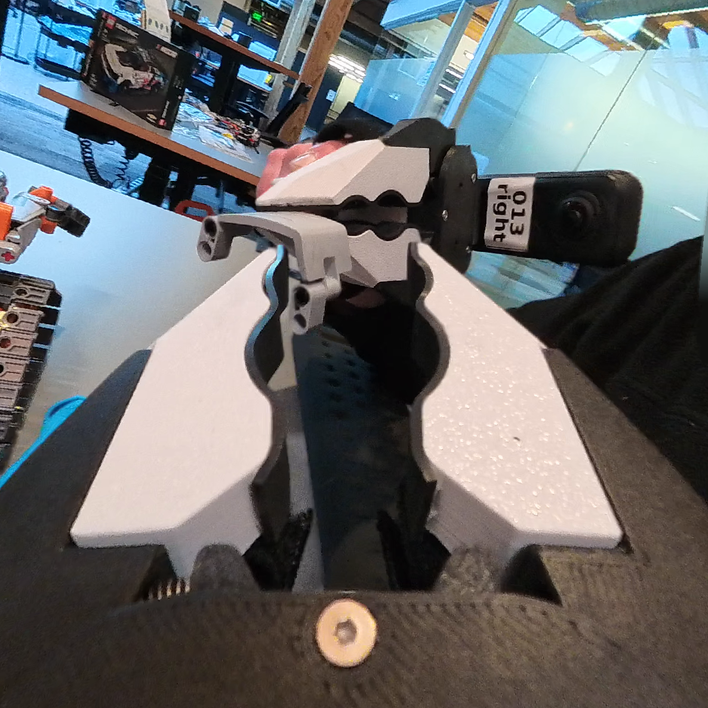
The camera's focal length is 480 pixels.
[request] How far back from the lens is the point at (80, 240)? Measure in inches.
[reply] Approx. 18.0 inches
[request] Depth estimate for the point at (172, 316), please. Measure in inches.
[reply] Approx. 16.4 inches
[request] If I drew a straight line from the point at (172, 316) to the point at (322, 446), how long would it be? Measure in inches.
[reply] Approx. 7.3 inches
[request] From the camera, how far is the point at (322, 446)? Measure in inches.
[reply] Approx. 13.2 inches
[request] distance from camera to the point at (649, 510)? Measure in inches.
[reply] Approx. 2.7 inches
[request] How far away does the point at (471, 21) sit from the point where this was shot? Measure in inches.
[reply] Approx. 176.6 inches
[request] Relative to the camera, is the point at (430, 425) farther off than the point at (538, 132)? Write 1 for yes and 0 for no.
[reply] 0
